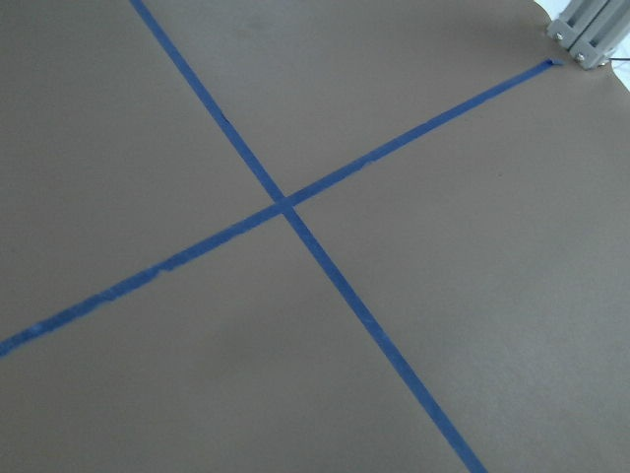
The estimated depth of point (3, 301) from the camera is 29 cm.
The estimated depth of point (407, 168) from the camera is 39 cm.
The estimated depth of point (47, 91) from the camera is 36 cm.
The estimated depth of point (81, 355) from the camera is 28 cm.
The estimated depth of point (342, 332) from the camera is 32 cm.
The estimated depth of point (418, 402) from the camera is 31 cm.
